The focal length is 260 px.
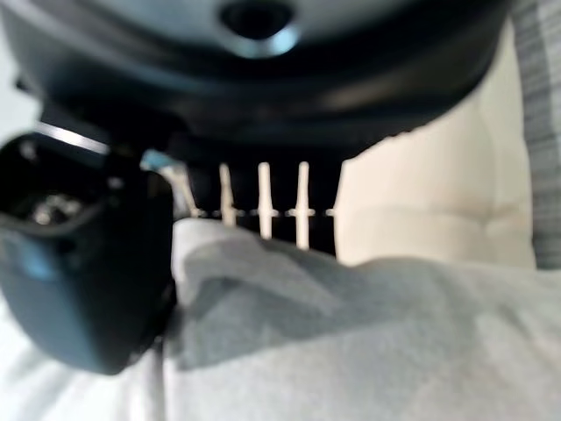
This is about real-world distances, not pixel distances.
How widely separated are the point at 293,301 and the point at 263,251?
27mm

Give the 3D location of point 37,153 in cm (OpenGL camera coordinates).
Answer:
(-6.0, 1.7, -6.5)

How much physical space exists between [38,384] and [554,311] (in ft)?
0.746

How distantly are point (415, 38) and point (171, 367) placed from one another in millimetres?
127

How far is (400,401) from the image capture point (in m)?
0.095

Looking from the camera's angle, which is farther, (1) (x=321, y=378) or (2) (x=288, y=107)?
(1) (x=321, y=378)

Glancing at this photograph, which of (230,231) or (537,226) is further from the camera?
(537,226)

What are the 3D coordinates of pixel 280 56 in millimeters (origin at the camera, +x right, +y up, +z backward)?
(0, 31, -50)

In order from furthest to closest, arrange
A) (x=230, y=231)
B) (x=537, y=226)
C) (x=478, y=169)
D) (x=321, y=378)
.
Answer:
(x=537, y=226) → (x=478, y=169) → (x=230, y=231) → (x=321, y=378)

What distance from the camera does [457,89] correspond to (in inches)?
2.40

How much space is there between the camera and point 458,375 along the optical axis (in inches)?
3.90

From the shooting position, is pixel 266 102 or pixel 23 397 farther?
pixel 23 397

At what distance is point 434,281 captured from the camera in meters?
0.126

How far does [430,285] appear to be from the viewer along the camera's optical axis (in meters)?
0.124

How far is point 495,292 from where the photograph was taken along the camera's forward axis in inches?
4.78

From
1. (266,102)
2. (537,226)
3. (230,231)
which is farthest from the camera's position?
(537,226)

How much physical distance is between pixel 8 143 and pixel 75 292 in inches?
1.65

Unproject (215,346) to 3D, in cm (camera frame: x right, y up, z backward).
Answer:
(-2.6, -5.1, -10.6)

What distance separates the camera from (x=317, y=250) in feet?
0.483

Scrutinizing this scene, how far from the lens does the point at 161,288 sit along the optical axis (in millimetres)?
102

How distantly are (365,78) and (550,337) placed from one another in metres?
0.126

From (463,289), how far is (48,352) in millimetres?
168

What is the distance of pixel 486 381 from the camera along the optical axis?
0.097 metres
